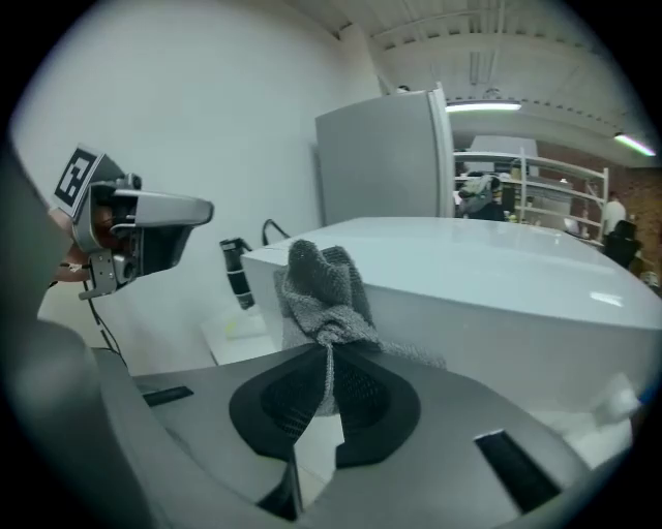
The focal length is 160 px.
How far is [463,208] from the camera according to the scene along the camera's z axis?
1259 mm

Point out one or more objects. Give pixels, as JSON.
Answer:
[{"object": "grey knitted cloth", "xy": [319, 281]}, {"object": "grey cabinet", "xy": [382, 155]}, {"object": "white microwave", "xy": [485, 273]}]
